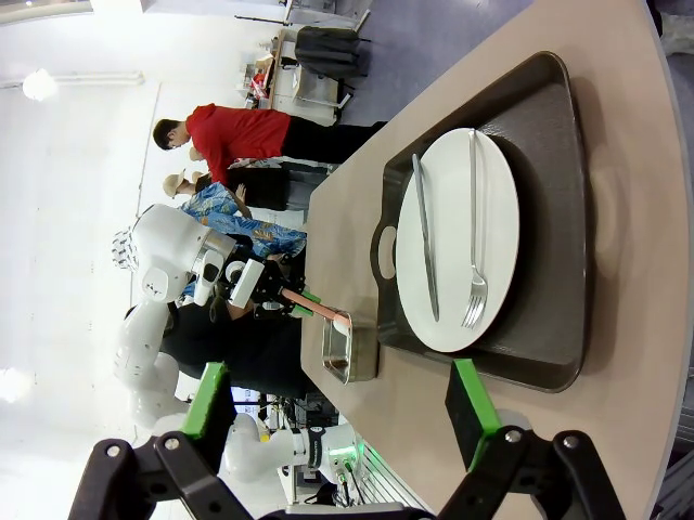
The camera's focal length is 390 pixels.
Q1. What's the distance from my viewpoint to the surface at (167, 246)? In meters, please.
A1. 0.610 m

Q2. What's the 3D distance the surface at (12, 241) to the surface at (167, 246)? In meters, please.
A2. 4.926 m

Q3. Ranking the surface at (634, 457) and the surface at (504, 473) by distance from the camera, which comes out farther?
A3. The surface at (634, 457)

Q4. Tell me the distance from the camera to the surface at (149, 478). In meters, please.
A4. 0.083 m

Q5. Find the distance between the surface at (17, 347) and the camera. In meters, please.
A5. 3.585 m

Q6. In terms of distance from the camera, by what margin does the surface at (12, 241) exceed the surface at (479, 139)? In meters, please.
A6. 3.201 m

